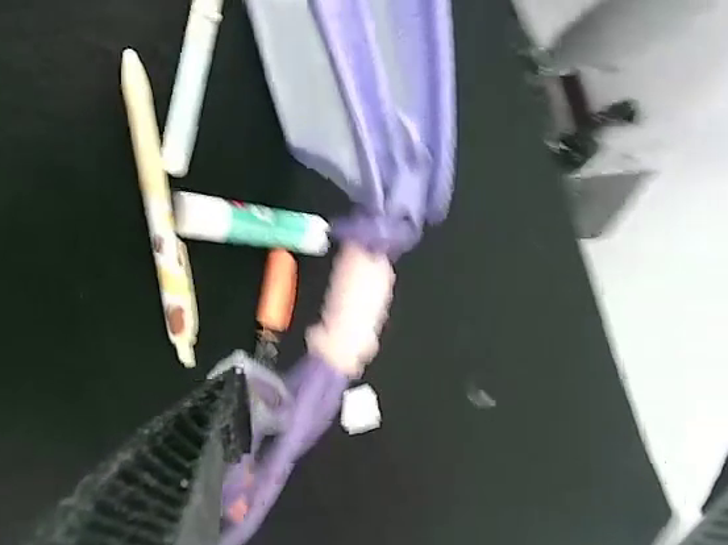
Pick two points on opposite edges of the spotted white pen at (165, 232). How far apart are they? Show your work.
Real size ~ 15.2 cm
Endpoints: (131, 49), (191, 366)
Size in pixels = sqrt((191 - 131)**2 + (366 - 49)**2) = 323 px
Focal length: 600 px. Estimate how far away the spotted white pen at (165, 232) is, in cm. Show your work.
Depth = focal length * real size / size in pixels = 600 * 15.2 / 323 = 28.2 cm
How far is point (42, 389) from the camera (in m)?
0.260
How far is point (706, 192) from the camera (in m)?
0.955
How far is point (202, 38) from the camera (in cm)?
29.9
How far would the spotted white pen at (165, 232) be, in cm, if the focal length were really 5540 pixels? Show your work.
Depth = focal length * real size / size in pixels = 5540 * 15.2 / 323 = 260.7 cm
